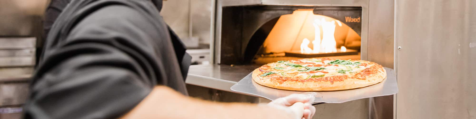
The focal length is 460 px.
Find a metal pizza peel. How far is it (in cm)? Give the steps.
Location: (321, 96)
Edge pixels: (233, 90), (397, 89)
Span in the image = √((397 − 233)² + (90 − 89)²) = 164 px
Actual span ≈ 40.8 cm
Depth = focal length × actual span / span in the image = 460 × 40.8 / 164 = 114.4 cm
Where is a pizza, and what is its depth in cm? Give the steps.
Location: (319, 74)
Edge pixels: (252, 75), (386, 73)
Span in the image = √((386 − 252)² + (75 − 73)²) = 134 px
Actual span ≈ 36.9 cm
Depth = focal length × actual span / span in the image = 460 × 36.9 / 134 = 126.7 cm
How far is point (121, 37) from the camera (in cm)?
53.1
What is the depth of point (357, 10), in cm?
152.0
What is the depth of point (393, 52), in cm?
141.7
